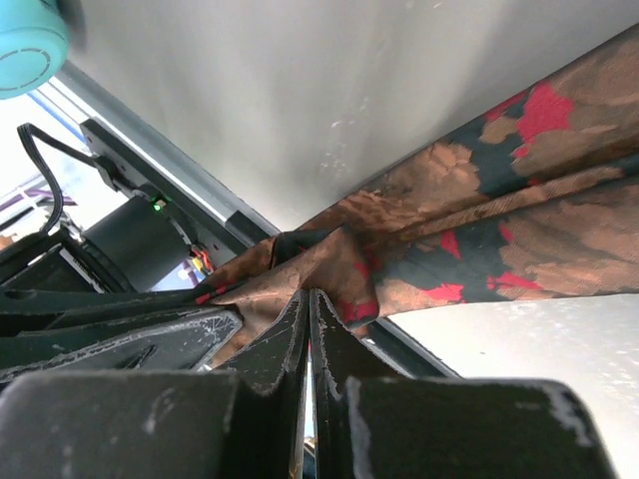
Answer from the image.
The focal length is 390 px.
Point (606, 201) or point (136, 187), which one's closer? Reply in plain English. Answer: Point (606, 201) is closest.
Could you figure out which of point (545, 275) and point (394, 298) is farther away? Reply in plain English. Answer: The more distant is point (394, 298).
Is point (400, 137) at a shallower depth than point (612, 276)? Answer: No.
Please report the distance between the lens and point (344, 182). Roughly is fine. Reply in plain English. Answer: The camera is 6 inches from point (344, 182).
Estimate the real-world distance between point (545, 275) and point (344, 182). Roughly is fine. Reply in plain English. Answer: Looks like 3 inches.
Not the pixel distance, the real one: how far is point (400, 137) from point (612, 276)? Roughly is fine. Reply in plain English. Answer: I'd say 3 inches.
